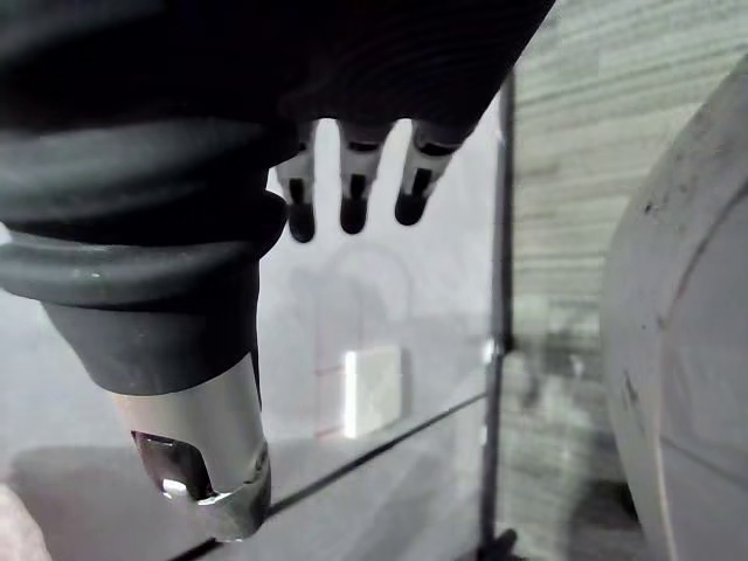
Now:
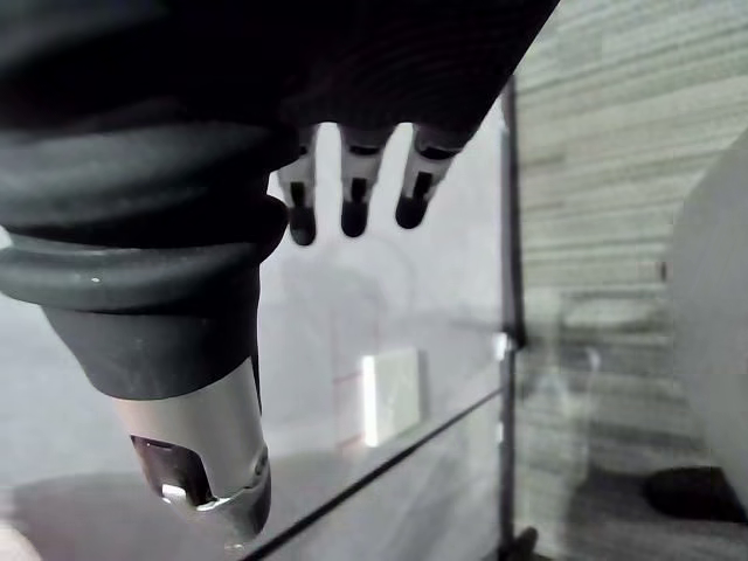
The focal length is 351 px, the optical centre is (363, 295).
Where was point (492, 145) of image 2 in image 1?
[489, 155]
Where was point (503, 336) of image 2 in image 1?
[490, 340]
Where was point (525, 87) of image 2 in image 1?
[523, 98]
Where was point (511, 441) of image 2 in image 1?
[494, 444]
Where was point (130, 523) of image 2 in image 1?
[112, 491]
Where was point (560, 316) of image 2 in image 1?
[547, 322]
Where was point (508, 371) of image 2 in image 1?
[495, 375]
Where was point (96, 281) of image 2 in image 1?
on the gripper
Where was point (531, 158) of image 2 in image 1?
[526, 168]
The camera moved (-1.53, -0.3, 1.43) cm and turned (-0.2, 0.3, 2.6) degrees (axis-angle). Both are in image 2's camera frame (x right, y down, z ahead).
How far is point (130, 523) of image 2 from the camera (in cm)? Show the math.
Same point in image 1: (112, 491)
Lens distortion: small
Corrected for the turn = (112, 491) rotated by (0.2, -0.3, -2.6) degrees = (119, 501)
Parallax in y = 501 - 523 = -22 px
Pixels from centre = 501 - 295 = 206 px
Depth = (focal length * move down - pixels from centre * move ahead) / parallax = (351 * (-0.3) - 206 * 1.43) / (-22) = (-105.3 - 294.58) / (-22) = -399.88 / (-22) = 18.2 cm
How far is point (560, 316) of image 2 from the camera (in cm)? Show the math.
Same point in image 1: (547, 322)
Lens distortion: small
Corrected for the turn = (547, 322) rotated by (0.2, -0.3, -2.6) degrees = (546, 312)
Parallax in x = 546 - 560 = -14 px
Pixels from centre = 546 - 363 = 183 px
Depth = (focal length * move right - pixels from centre * move ahead) / parallax = (351 * (-1.53) - 183 * 1.43) / (-14) = (-537.03 - 261.69) / (-14) = -798.72 / (-14) = 57.1 cm
